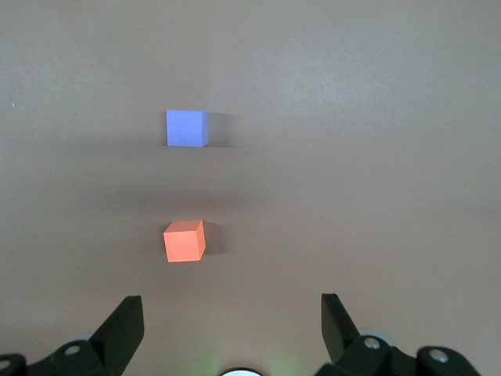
end effector aim correction toward the purple block located at (187, 128) ... Left 9.4 cm / up 12.0 cm
L/R of the orange block located at (185, 241) w.r.t. gripper ... Left
remaining TCP advance to the purple block located at (187, 128) ... 35.9 cm
the orange block located at (185, 241) offset from the gripper tips along pointing direction ... 39.0 cm
